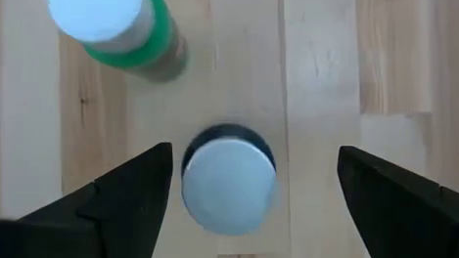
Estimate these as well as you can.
> With a horizontal ruler's zero at the left edge of the photo, which has the larger reading, the dark paint bottle at (227, 177) or the green bottle at (113, 16)?
the dark paint bottle
> If the green bottle at (113, 16) started tipping sideways toward the dark paint bottle at (227, 177), which side of the green bottle at (113, 16), right or left as the camera sees it, would need a brace?
right
